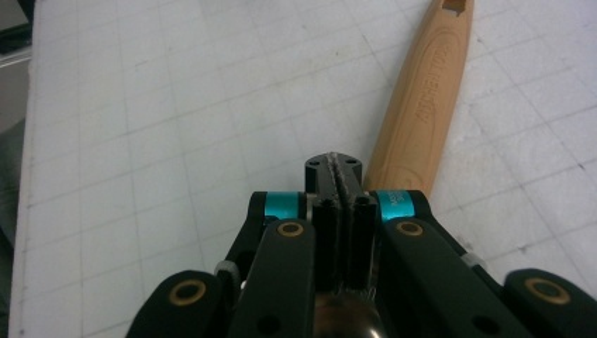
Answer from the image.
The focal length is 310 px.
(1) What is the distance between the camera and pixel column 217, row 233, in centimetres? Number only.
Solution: 11.7
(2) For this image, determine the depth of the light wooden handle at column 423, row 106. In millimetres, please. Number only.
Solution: 108
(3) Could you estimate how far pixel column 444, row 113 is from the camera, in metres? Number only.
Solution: 0.109
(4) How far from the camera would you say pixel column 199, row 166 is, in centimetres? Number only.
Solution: 12.9
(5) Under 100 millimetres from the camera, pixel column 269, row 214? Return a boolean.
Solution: True
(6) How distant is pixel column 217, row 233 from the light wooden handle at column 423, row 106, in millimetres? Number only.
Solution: 89
